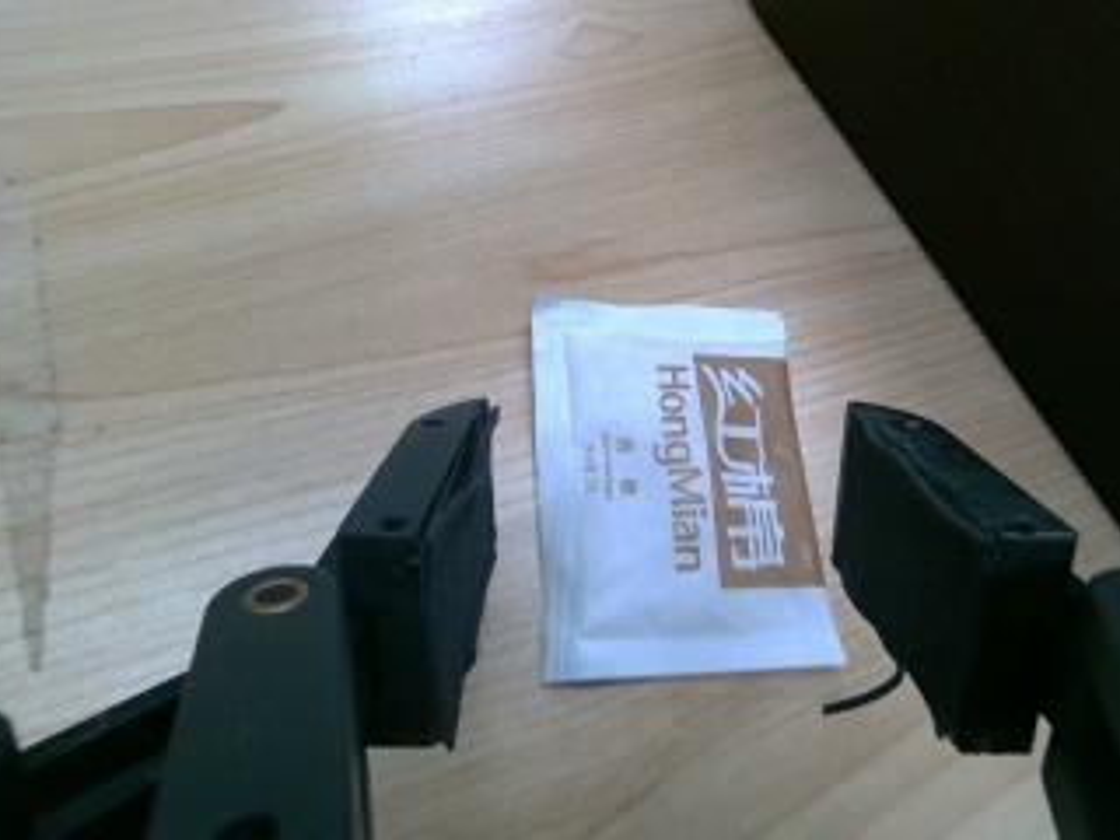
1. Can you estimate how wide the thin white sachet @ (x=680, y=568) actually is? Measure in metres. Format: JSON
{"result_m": 0.048}
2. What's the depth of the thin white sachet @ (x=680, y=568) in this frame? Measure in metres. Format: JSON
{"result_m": 0.129}
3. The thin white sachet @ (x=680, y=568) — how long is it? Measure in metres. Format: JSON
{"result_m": 0.069}
